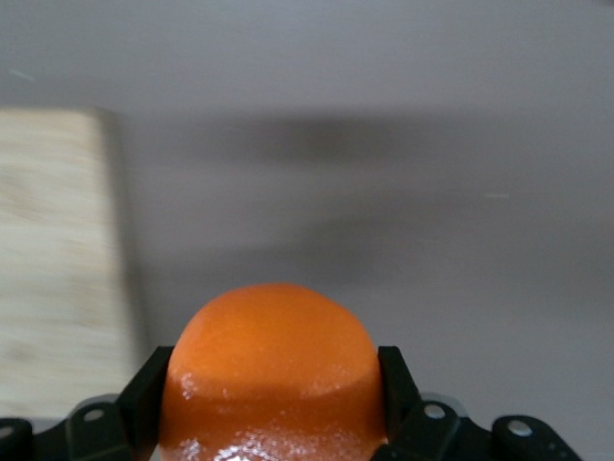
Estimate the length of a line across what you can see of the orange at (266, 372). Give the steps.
Physical span ≈ 6.5 cm
Edge pixels: (168, 372), (379, 372)
Span in pixels = 379 - 168 = 211 px
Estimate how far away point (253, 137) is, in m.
0.271
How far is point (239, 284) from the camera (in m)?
0.306
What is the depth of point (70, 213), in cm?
27.7
